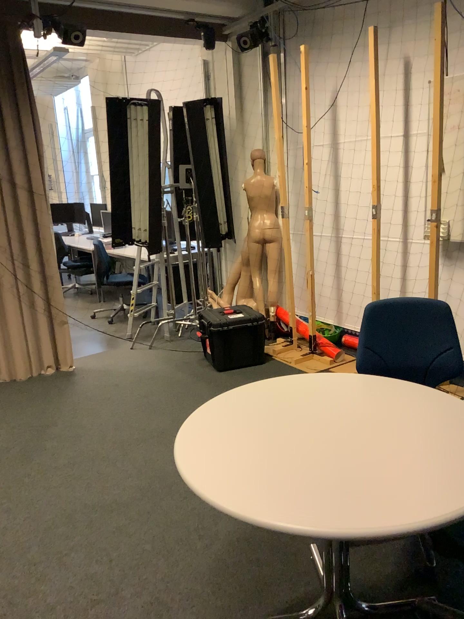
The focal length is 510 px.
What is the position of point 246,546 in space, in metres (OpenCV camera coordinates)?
(0.06, 1.01, 2.13)

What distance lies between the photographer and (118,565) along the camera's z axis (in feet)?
6.85

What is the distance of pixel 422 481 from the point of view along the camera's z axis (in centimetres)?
129

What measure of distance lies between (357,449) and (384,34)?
3.27m

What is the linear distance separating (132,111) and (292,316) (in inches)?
89.9

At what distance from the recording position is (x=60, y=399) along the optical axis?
3.77 meters

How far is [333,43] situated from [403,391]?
3.22 meters

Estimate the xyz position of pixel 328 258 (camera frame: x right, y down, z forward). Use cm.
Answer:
(83, -37, 436)

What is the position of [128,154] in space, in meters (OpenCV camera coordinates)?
(-0.92, -1.32, 4.59)

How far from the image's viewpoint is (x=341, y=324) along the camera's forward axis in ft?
14.6

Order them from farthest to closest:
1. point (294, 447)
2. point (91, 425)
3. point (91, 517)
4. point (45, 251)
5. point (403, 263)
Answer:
point (45, 251)
point (403, 263)
point (91, 425)
point (91, 517)
point (294, 447)

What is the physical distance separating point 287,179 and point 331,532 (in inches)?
129

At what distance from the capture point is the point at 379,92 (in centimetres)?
373

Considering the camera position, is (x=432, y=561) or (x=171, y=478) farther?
(x=171, y=478)

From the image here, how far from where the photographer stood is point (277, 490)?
1.29 m

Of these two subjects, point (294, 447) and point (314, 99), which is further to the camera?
point (314, 99)

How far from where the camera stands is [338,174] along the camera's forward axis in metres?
4.16

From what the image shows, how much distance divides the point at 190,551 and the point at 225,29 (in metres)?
4.04

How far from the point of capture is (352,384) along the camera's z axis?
6.36 feet

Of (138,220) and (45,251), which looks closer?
(45,251)

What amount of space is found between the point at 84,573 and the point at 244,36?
4.10 m

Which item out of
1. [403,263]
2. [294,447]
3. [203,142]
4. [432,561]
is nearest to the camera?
[294,447]

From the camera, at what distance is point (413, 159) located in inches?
142
